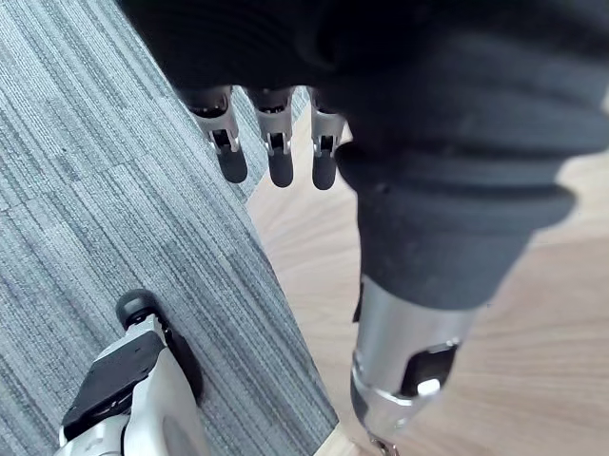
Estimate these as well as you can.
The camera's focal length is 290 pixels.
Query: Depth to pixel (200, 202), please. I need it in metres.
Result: 0.523
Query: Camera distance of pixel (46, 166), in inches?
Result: 17.4
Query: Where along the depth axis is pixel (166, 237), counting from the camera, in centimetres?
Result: 48.4
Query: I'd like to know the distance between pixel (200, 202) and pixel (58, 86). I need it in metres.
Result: 0.294
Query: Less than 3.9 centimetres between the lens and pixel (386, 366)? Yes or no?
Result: No
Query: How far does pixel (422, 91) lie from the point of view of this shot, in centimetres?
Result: 4.1
